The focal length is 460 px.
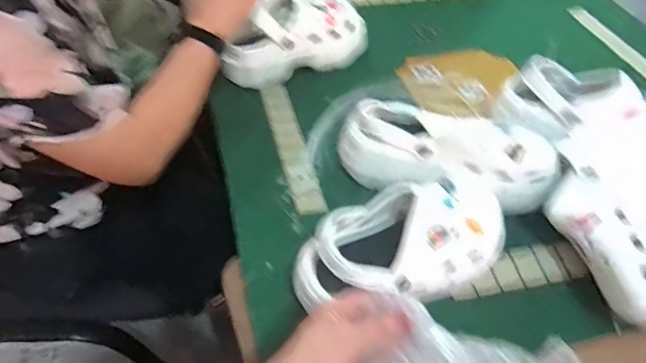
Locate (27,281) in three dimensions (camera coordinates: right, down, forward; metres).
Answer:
(-0.480, 0.162, 0.690)

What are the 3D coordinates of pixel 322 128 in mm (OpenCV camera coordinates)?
(-3, -78, 694)

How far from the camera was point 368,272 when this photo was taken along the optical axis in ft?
1.47

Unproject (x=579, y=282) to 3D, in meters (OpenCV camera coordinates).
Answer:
(0.300, 0.120, 0.570)

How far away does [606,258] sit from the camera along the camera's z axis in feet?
1.69

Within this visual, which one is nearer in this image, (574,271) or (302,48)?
(574,271)

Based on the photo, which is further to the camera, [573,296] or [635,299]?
[573,296]

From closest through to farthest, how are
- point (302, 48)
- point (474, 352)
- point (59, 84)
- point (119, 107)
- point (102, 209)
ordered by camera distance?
point (474, 352) → point (59, 84) → point (119, 107) → point (102, 209) → point (302, 48)

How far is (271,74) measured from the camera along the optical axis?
74.4 cm

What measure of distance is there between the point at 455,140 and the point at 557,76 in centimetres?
21.4

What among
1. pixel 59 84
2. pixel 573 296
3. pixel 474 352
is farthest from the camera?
pixel 573 296

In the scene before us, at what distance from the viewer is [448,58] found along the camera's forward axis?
0.82 meters

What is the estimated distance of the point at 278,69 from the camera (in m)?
0.74

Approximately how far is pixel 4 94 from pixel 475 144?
523 mm

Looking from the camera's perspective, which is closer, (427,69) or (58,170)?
(58,170)

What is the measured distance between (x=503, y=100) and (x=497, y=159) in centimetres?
14.5

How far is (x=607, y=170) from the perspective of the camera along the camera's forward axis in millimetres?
554

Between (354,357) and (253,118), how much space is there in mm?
478

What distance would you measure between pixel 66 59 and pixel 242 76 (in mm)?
294

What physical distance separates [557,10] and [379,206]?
74.0cm

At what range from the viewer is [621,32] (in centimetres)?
93.4

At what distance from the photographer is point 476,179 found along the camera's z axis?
57.9cm

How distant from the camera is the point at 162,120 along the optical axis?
1.835 ft
